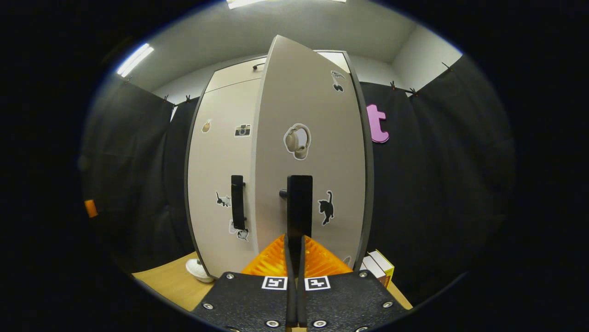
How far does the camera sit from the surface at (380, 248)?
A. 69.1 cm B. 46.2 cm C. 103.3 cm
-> A. 69.1 cm
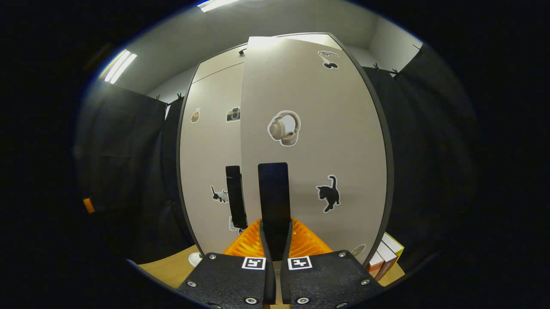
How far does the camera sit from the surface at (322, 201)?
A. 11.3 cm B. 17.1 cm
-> B. 17.1 cm
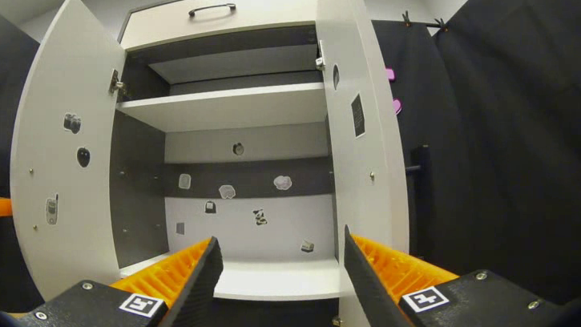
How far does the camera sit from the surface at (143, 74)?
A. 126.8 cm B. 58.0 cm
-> B. 58.0 cm
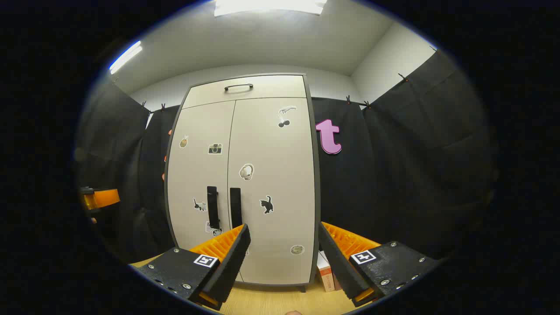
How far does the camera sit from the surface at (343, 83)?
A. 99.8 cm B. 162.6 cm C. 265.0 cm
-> B. 162.6 cm
